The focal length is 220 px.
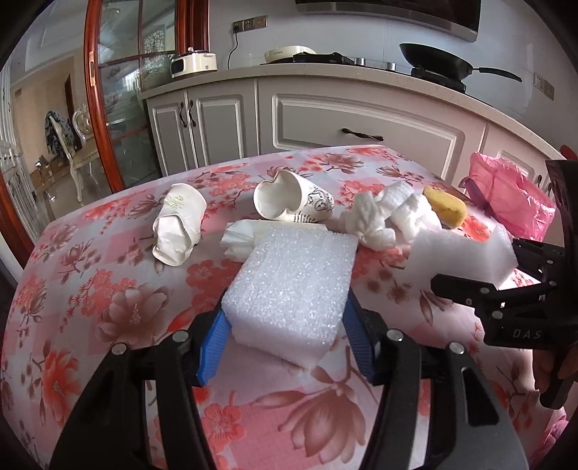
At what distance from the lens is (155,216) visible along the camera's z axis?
0.253 meters

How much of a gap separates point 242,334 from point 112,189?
1.399m

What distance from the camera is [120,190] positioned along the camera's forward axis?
1.048 metres

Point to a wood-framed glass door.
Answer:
[119,90]

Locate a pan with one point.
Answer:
[437,61]

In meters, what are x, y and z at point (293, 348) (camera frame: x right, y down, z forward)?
(0.002, 0.051, 0.094)

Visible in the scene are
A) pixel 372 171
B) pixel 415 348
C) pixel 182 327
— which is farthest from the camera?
pixel 372 171

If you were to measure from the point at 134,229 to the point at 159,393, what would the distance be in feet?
0.831

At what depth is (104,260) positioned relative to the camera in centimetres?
19.3

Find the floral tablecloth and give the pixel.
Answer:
(90, 307)

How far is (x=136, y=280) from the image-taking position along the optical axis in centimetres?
17.5

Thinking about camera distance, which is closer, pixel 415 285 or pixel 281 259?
pixel 281 259

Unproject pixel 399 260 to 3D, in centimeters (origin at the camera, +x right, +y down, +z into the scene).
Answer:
(10.9, 2.2, 19.7)

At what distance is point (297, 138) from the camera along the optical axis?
70.0cm

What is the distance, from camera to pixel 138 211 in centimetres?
26.5

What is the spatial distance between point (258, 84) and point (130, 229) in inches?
25.33

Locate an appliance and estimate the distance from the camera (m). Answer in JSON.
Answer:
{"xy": [193, 63], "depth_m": 0.863}

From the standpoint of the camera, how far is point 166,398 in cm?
4.3

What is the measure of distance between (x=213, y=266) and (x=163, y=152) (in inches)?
47.16

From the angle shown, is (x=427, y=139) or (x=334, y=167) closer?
(x=334, y=167)

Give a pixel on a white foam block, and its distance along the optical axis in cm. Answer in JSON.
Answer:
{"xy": [292, 285], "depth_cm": 10.1}

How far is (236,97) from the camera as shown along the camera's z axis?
0.685 metres
